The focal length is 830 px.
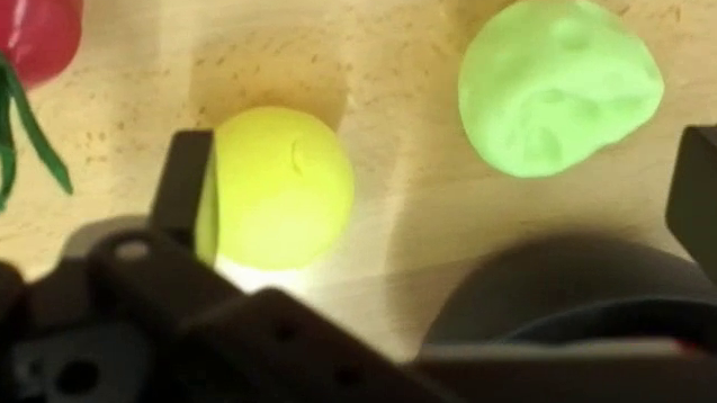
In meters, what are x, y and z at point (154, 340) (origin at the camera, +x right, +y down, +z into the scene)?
(-0.025, 0.017, 0.101)

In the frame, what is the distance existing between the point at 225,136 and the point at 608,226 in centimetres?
16.7

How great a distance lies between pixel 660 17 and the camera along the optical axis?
30.2 centimetres

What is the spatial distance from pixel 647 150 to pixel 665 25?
2.07 inches

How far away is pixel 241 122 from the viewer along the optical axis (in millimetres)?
287

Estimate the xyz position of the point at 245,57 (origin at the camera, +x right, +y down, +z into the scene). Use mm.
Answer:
(-41, -52, 295)

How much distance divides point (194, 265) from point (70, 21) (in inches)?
6.31

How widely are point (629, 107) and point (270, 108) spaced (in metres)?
0.121

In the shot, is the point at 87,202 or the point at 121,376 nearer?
the point at 121,376

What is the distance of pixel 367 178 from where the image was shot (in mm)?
328

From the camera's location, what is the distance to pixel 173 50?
11.45 inches

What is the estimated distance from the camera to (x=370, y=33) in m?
0.294

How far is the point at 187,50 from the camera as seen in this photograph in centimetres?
29.1

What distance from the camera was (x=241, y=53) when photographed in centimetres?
29.4

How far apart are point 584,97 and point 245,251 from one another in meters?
0.121

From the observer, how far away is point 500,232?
0.348m

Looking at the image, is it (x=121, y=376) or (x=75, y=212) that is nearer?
(x=121, y=376)

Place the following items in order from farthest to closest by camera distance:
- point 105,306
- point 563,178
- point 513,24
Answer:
point 563,178, point 513,24, point 105,306

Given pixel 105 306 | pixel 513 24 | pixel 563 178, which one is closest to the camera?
pixel 105 306

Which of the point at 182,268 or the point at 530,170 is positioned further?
the point at 530,170

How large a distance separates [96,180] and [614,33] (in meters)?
0.196

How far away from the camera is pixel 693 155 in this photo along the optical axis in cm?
15.4

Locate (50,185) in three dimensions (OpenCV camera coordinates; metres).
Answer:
(-0.120, -0.006, 0.317)
